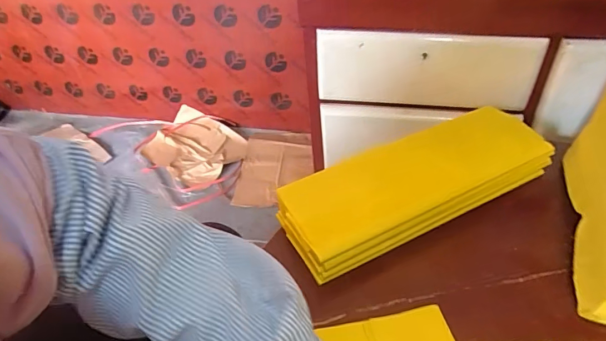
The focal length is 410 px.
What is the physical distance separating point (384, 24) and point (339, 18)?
0.223 ft

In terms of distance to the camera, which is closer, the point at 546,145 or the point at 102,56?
the point at 546,145

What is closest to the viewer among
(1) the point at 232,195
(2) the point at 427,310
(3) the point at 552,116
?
(2) the point at 427,310

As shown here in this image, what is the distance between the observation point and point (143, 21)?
132.6cm

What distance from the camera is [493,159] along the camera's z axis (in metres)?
0.531

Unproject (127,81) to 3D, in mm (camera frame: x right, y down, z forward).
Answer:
(-652, -329, 1536)

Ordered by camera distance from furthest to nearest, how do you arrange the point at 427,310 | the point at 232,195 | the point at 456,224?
1. the point at 232,195
2. the point at 456,224
3. the point at 427,310

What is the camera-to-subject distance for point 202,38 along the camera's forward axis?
1.316 m

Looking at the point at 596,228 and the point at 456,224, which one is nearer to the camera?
the point at 596,228

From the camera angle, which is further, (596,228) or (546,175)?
(546,175)

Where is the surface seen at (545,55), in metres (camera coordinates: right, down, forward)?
(0.354, -0.168, 0.605)

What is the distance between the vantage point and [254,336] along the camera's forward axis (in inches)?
12.32

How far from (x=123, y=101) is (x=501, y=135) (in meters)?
1.437

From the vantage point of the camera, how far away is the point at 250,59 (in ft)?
4.391

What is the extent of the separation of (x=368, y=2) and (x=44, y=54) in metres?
1.383

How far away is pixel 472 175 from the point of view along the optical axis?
517 millimetres

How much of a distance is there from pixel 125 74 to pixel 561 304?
4.910ft

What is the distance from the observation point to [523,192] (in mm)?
567

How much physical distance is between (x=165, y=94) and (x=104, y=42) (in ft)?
0.844

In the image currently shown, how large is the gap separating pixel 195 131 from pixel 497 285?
125.9cm

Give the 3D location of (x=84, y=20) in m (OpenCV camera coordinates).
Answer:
(-0.713, -0.491, 1.355)

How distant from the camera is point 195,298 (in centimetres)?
32.4

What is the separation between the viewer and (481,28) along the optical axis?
1.968ft
